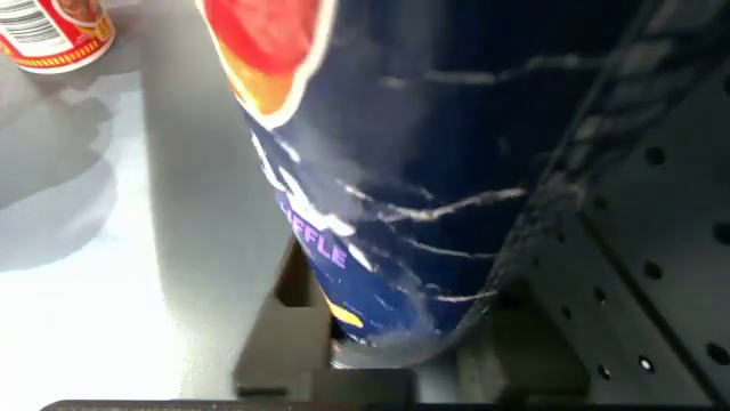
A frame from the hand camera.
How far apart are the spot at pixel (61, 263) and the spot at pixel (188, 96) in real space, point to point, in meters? 0.121 meters.
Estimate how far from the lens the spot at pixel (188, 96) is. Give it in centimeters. 24.3 centimeters.
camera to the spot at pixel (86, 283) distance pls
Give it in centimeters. 18.4 centimeters.
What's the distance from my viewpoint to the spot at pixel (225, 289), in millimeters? 182 millimeters.
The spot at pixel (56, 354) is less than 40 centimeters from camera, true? Yep.
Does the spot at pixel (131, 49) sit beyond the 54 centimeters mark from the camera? Nope.
